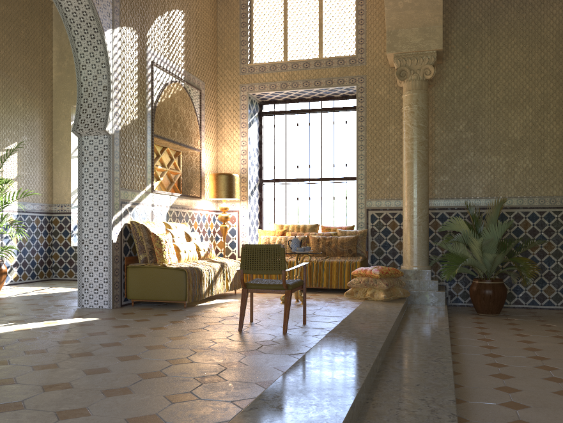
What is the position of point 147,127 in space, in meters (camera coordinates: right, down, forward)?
(-2.69, -1.68, 11.40)

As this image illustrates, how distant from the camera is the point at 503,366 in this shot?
7.26 meters

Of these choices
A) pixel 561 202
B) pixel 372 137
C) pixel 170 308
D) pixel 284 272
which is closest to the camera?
pixel 284 272

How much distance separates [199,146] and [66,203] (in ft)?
16.2

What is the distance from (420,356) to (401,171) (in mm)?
7306

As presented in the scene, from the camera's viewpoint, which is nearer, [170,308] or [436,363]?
[436,363]

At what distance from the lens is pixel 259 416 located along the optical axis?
414 cm

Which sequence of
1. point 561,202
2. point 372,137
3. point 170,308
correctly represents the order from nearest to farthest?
1. point 170,308
2. point 561,202
3. point 372,137

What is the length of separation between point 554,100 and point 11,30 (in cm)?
1350

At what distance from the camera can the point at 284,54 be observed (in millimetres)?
14819

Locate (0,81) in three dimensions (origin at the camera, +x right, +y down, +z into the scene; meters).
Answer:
(-7.11, -3.28, 14.49)

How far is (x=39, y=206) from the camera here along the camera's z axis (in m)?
15.7

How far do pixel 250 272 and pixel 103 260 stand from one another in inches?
141

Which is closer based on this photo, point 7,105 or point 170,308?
point 170,308

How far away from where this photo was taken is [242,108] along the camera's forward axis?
14814 mm

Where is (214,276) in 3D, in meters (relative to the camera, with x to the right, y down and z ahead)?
(-1.33, 1.29, 11.17)

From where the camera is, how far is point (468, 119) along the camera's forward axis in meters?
13.3

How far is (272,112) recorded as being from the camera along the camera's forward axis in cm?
1559

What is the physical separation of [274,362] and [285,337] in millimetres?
1407

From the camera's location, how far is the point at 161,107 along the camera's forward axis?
11976mm

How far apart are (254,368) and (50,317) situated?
4929mm

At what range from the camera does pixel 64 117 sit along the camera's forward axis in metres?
16.3
